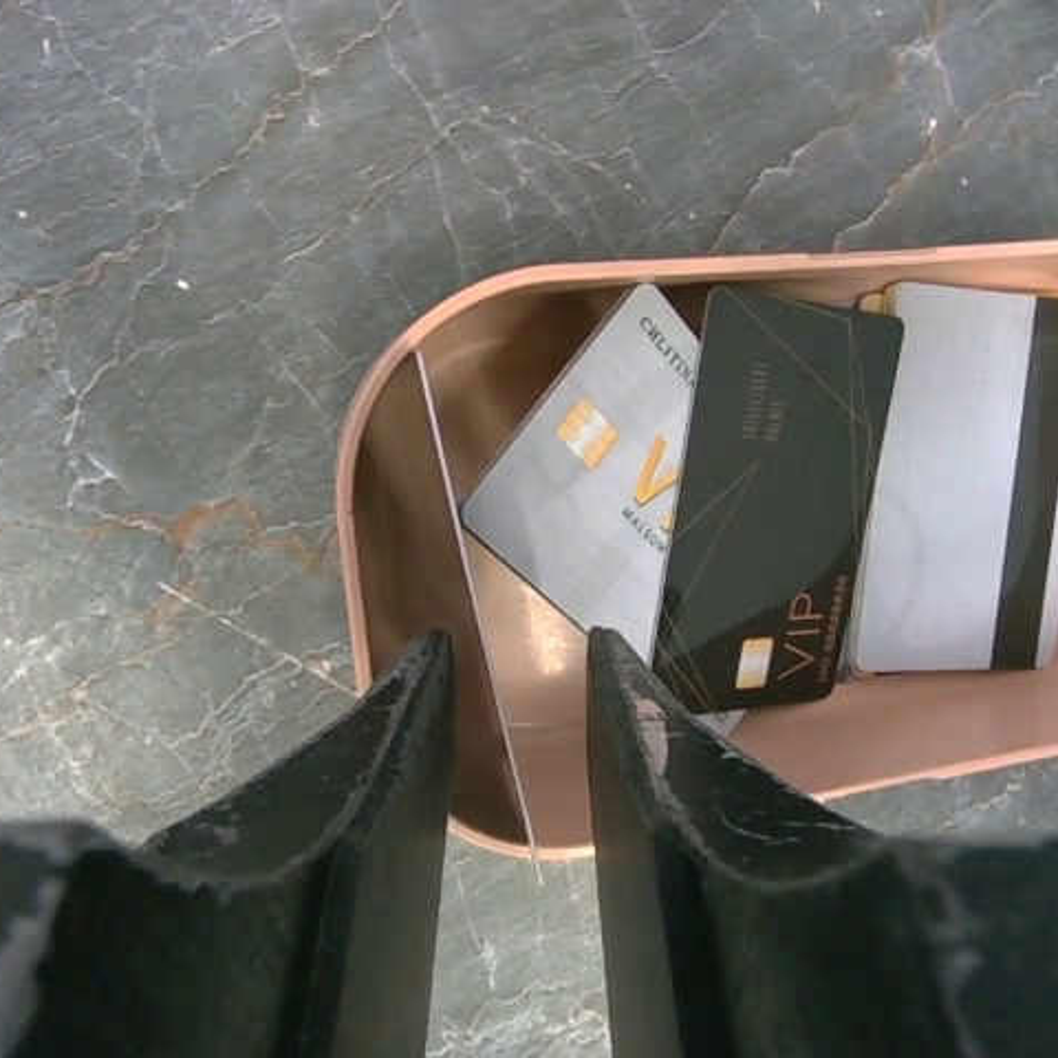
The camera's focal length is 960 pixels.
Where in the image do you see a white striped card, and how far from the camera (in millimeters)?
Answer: <955, 488>, 212 mm
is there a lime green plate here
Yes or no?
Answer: No.
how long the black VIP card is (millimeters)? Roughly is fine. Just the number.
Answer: 84
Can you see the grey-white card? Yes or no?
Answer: Yes.
